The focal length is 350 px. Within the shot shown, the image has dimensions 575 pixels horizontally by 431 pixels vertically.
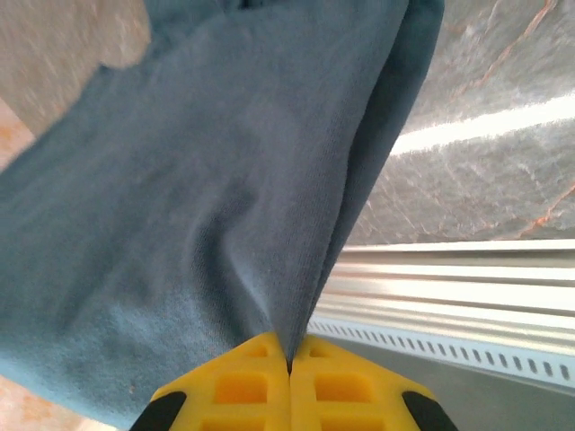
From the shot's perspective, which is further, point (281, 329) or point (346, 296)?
point (346, 296)

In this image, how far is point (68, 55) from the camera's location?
0.39m

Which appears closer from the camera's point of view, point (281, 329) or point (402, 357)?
point (281, 329)

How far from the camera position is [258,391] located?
0.07 metres

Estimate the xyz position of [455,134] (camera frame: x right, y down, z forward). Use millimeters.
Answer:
(100, -47, 212)

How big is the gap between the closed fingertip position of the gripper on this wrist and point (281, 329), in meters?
0.01

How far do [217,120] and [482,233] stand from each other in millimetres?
194

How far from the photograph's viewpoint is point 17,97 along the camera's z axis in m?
0.55

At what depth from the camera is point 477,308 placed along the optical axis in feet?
0.95

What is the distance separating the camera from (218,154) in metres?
0.20

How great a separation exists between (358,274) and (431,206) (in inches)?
4.78

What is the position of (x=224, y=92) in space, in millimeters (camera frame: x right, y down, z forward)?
(-43, -76, 223)

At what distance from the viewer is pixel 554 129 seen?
182mm

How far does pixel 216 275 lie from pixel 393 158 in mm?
154

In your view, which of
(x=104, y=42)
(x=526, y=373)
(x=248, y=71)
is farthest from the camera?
(x=104, y=42)

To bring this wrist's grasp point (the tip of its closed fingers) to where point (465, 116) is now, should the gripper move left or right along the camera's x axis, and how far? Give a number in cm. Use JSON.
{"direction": "right", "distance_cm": 10.1}

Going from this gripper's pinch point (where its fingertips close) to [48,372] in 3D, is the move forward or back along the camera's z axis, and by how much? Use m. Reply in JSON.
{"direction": "forward", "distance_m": 0.071}

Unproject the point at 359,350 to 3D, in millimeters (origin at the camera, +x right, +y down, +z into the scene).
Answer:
(88, 178, 450)

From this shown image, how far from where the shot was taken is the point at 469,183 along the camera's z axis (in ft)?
0.74

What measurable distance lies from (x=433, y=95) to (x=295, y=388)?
19.2cm

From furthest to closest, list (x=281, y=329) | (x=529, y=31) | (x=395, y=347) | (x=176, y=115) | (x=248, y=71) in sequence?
1. (x=395, y=347)
2. (x=176, y=115)
3. (x=248, y=71)
4. (x=529, y=31)
5. (x=281, y=329)

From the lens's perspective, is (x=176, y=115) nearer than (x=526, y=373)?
Yes

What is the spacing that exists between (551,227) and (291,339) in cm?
21.1

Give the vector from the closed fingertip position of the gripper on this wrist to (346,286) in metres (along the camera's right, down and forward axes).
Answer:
(0.058, 0.044, 0.282)

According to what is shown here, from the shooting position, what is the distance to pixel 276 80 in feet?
0.65

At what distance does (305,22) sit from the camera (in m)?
0.20

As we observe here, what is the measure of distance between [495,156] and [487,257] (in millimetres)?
84
